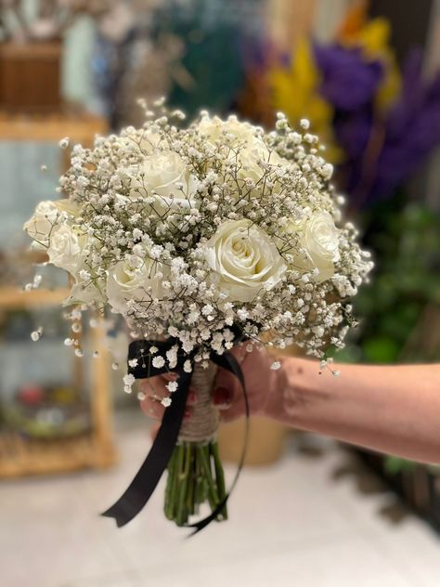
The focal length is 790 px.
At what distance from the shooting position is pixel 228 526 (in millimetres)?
2473

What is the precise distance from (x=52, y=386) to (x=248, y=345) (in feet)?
6.01

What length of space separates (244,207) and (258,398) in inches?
17.5

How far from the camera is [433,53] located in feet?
9.46

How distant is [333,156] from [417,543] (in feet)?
4.14

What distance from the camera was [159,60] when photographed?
2.66 meters

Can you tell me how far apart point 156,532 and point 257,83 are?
151 cm

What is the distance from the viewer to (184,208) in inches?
43.0

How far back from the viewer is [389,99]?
2748 mm

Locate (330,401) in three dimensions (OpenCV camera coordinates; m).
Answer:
(0.20, 0.19, 1.39)

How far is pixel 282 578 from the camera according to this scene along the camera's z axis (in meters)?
2.24

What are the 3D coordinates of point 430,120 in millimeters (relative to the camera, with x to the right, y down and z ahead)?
(704, -580, 2637)

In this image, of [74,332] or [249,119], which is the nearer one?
[74,332]

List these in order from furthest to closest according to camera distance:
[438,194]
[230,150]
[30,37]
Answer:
1. [438,194]
2. [30,37]
3. [230,150]

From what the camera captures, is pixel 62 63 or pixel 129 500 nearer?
pixel 129 500

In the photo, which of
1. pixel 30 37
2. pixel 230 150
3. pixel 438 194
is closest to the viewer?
pixel 230 150

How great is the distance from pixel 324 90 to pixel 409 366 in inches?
57.2

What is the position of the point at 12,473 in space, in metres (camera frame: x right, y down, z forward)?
(-0.69, 0.60, 2.62)

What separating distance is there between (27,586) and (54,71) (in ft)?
4.94

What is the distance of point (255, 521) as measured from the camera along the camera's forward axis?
8.20ft

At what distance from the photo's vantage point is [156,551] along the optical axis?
91.4 inches

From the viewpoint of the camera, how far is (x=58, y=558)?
2.28m

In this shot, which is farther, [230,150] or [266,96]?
[266,96]
